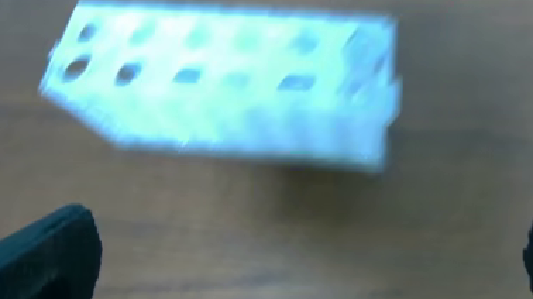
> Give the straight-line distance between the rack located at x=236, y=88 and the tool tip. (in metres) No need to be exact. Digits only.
0.14
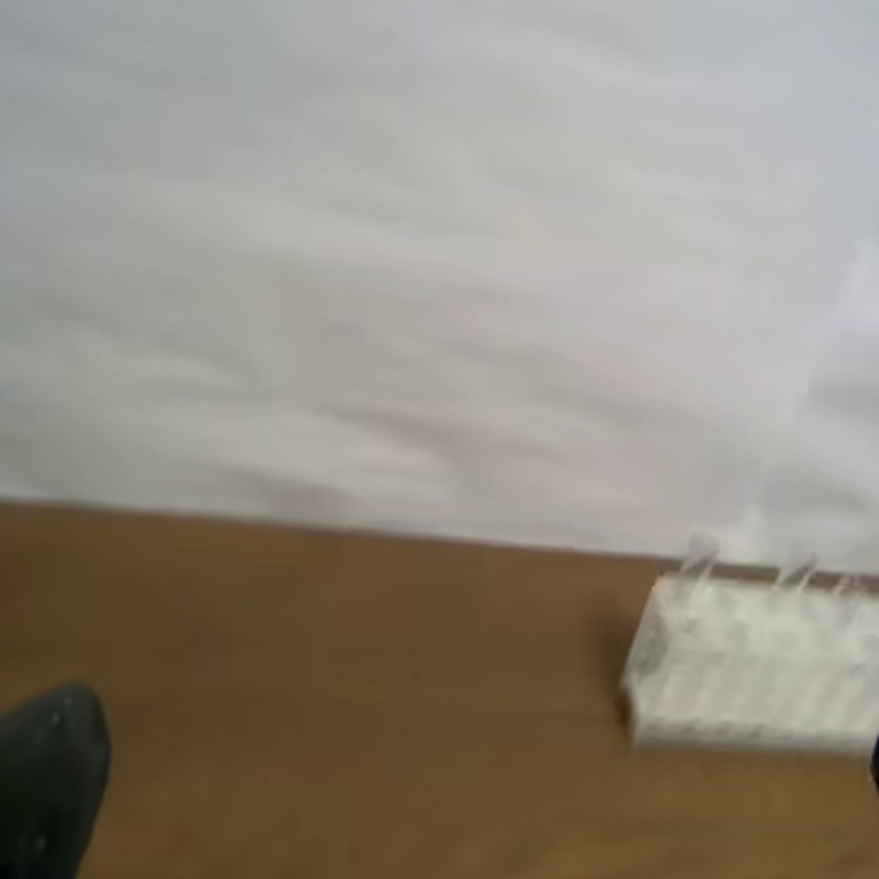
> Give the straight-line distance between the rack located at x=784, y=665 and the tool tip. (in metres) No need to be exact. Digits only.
0.42
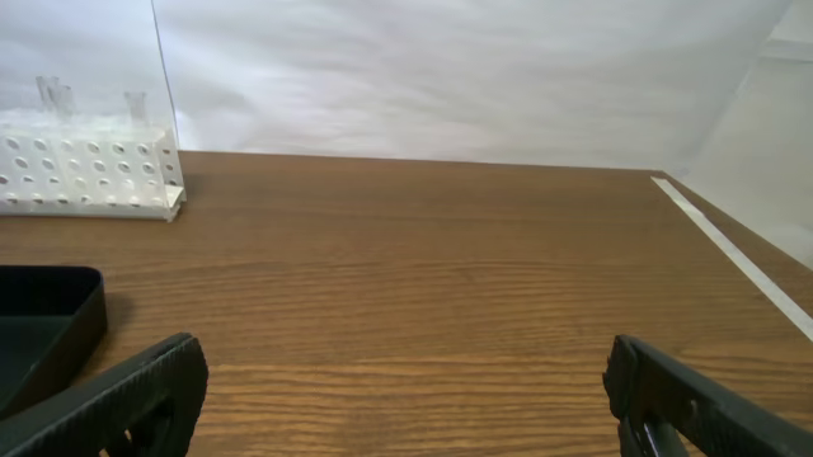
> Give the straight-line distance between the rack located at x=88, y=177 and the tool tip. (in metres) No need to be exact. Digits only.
0.44
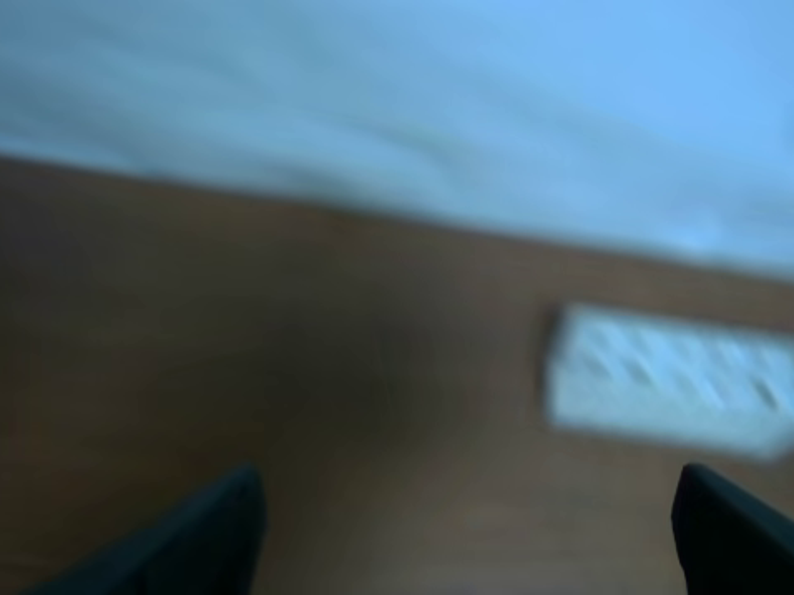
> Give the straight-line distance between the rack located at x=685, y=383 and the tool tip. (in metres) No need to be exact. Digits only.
0.31
